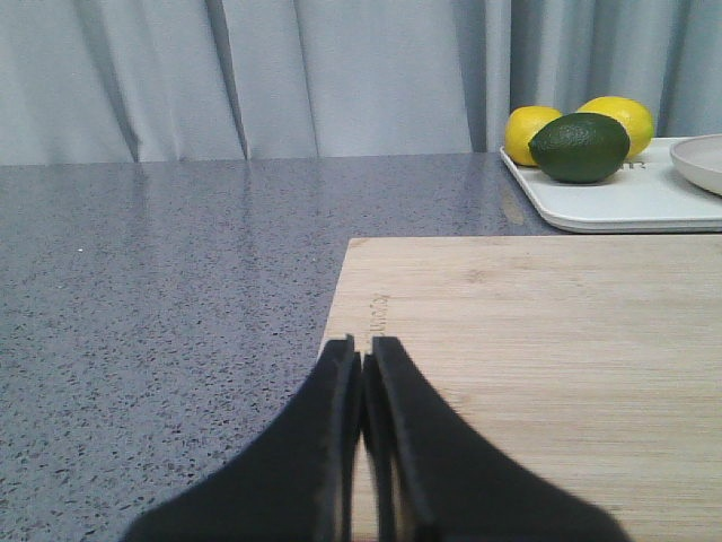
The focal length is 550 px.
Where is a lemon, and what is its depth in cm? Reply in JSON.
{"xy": [527, 119], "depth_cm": 56.8}
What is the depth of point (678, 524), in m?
0.164
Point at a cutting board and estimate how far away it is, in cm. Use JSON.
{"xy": [572, 344], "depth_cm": 25.3}
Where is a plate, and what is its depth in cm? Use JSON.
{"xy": [648, 198], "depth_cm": 47.9}
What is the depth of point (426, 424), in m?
0.083
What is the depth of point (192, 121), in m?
0.668
